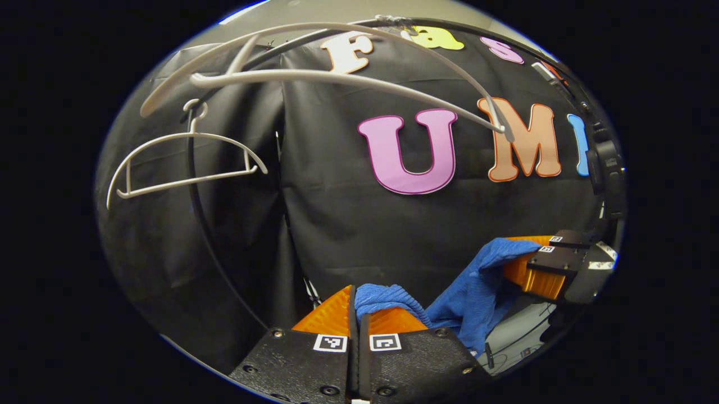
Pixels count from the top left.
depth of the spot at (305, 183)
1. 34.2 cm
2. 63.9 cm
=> 2. 63.9 cm
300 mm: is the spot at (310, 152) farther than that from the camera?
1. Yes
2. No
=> 1. Yes
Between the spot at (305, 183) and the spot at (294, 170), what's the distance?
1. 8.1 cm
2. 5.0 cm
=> 1. 8.1 cm
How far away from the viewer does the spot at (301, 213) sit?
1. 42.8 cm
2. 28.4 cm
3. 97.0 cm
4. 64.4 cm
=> 4. 64.4 cm
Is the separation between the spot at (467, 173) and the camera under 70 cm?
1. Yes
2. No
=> 1. Yes
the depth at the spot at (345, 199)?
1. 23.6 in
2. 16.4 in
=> 1. 23.6 in
